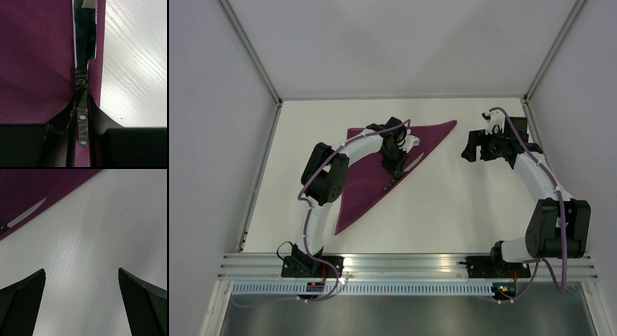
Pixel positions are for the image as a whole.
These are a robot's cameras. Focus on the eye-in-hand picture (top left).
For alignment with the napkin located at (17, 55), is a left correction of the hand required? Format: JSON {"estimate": true}
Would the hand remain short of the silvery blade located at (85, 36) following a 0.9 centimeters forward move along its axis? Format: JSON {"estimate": true}
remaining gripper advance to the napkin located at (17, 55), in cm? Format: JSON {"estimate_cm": 0.6}
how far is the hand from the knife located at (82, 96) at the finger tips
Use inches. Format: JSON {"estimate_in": 0.3}
